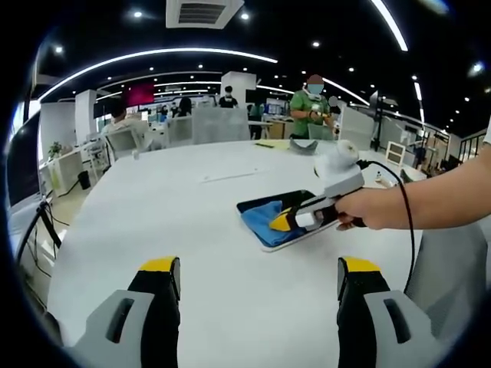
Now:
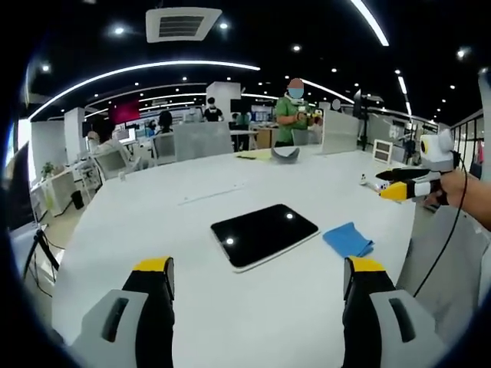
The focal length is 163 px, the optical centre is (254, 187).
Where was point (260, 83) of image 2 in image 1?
[276, 76]
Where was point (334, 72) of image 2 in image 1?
[351, 71]
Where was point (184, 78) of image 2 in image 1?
[200, 66]
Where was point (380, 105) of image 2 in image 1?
[394, 109]
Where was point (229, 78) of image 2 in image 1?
[245, 69]
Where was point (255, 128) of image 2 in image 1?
[268, 120]
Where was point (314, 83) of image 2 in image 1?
[331, 81]
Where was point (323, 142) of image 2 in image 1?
[339, 139]
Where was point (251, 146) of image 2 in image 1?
[263, 137]
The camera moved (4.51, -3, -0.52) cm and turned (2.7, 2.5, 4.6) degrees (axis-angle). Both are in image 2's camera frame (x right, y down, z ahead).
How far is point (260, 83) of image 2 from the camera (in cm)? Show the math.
In image 1: (276, 76)
Lens distortion: too large to triangulate
Depth: about 551.9 cm
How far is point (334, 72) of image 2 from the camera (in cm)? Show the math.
In image 1: (351, 71)
Lens distortion: too large to triangulate
Depth: about 357.1 cm
